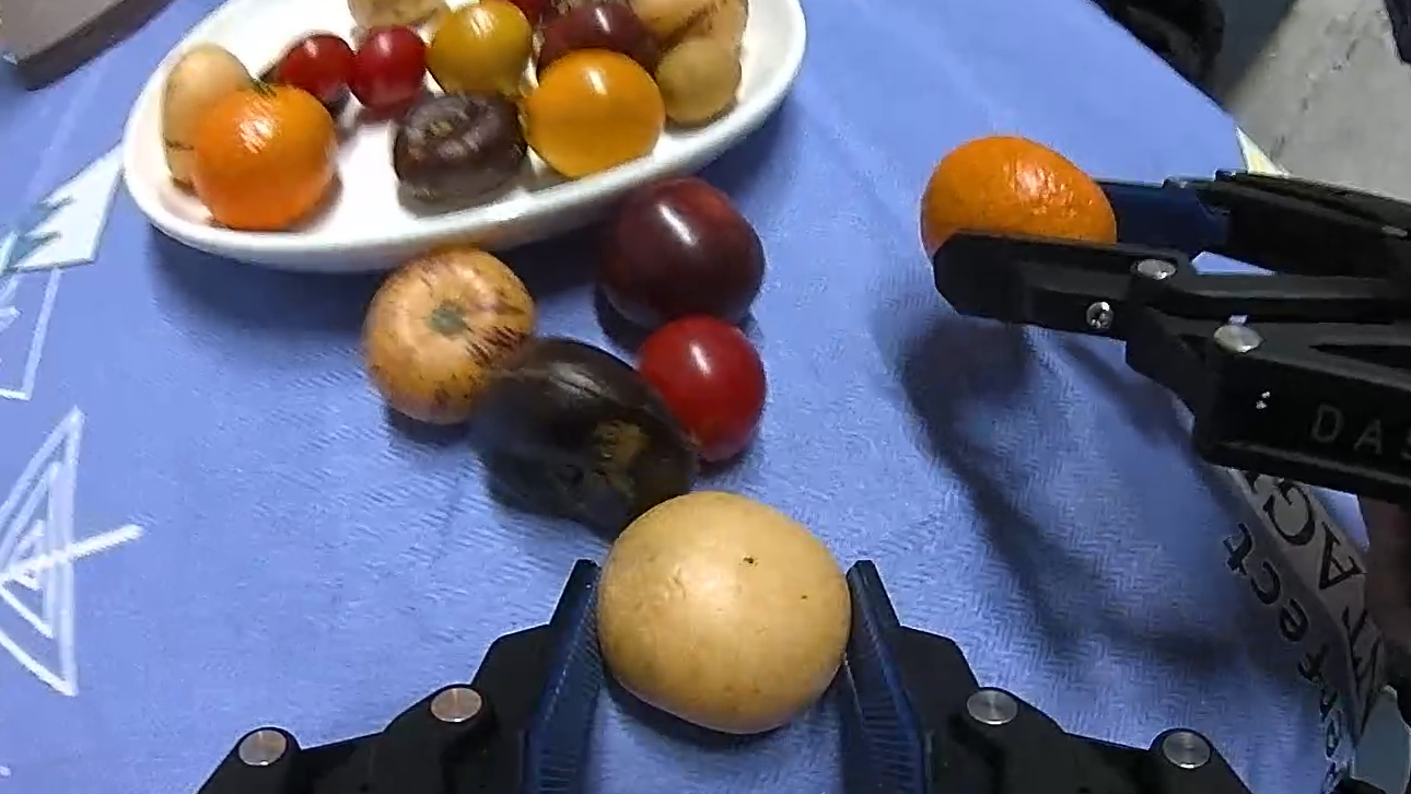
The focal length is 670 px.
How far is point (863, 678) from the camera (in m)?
0.10
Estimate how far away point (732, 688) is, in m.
0.10
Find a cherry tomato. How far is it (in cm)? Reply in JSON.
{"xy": [702, 386], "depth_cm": 13.4}
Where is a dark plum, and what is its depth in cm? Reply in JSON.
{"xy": [680, 252], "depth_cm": 14.5}
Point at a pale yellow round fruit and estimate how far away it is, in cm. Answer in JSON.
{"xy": [724, 610], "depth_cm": 9.9}
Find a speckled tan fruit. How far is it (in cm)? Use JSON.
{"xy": [447, 334], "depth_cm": 13.3}
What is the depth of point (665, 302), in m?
0.15
